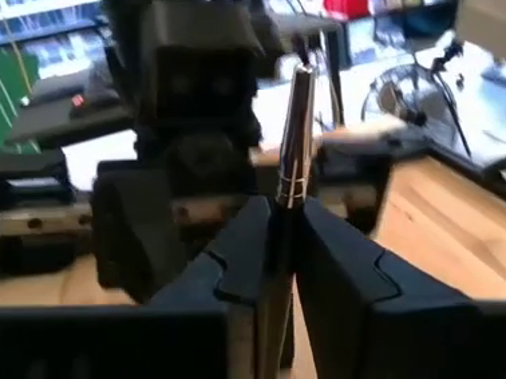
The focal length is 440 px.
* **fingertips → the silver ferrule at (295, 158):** 2.0cm
